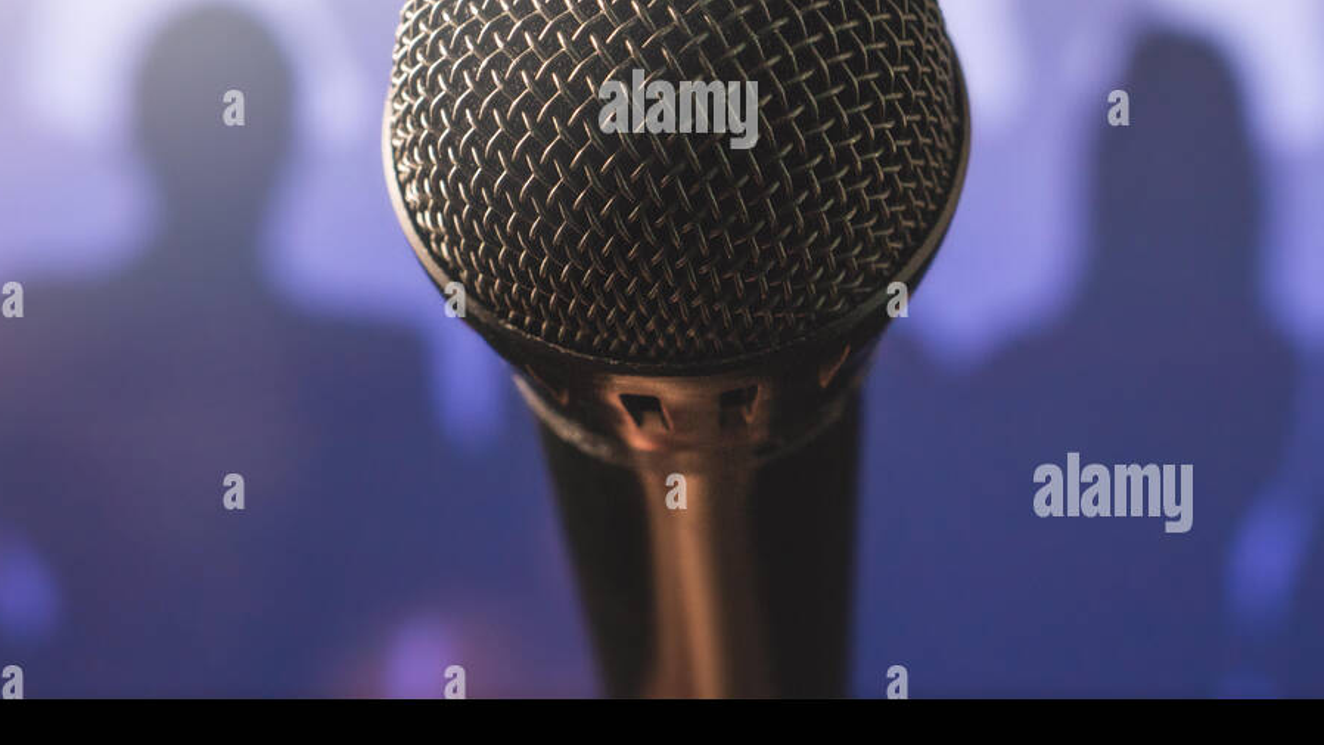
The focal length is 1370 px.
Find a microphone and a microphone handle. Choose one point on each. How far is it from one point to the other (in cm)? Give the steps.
Microphone: pixel (684, 207), depth ~ 12.0 cm
Microphone handle: pixel (715, 562), depth ~ 13.8 cm
Difference in the image plane ~ 3.6 cm
Depth difference = 13.8 - 12.0 = 1.8 cm
Total distance = sqrt(difference in the image plane**2 + depth difference**2) = sqrt(3.6**2 + 1.8**2) = 4.0 cm
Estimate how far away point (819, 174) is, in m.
0.121
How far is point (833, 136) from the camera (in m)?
0.122
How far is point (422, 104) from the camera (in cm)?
13.0
